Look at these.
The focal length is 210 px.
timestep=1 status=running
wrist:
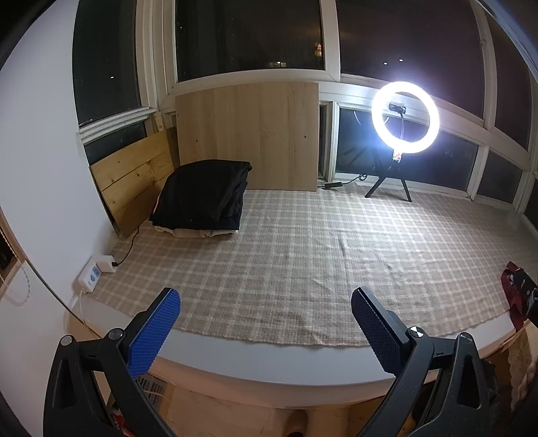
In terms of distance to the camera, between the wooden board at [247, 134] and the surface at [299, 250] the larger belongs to the wooden board at [247, 134].
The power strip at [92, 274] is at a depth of 40.3cm.
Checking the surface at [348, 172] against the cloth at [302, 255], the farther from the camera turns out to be the surface at [348, 172].
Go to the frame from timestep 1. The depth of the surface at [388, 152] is 71.6cm.
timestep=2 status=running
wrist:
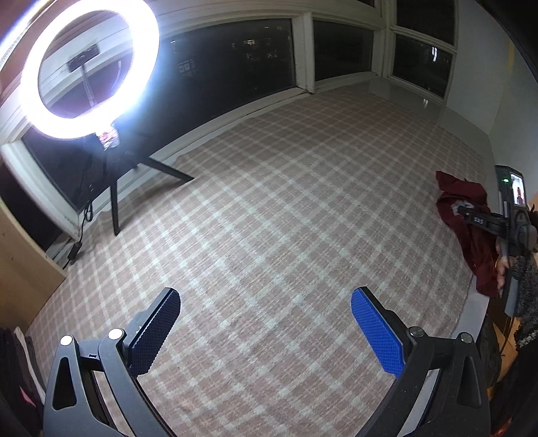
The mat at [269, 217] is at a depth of 33.4cm.
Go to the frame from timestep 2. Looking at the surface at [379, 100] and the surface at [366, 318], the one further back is the surface at [379, 100].
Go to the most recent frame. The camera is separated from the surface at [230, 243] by 31.5cm.
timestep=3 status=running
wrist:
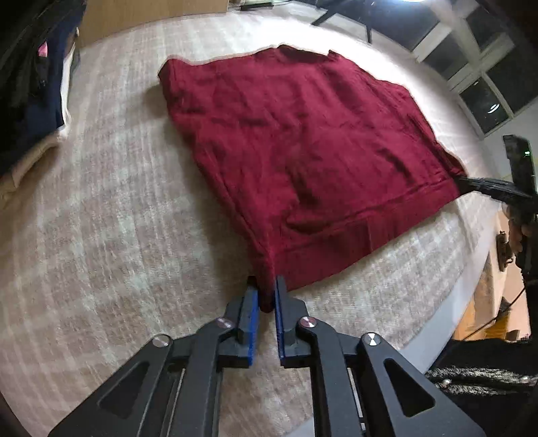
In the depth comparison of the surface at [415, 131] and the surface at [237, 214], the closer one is the surface at [237, 214].
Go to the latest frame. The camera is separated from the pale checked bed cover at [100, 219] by 11.1cm.
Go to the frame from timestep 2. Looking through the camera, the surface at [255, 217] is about 33.8cm away.
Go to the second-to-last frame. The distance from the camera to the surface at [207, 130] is 51.8cm.
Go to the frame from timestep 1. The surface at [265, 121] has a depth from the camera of 65.8cm.
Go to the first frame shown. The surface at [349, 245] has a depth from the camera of 51.1cm.
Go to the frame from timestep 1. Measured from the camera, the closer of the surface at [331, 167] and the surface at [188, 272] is the surface at [188, 272].
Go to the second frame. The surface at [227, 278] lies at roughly 28.3cm from the camera.
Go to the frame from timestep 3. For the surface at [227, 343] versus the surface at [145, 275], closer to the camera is the surface at [227, 343].
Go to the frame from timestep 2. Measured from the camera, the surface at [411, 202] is 32.2cm away.
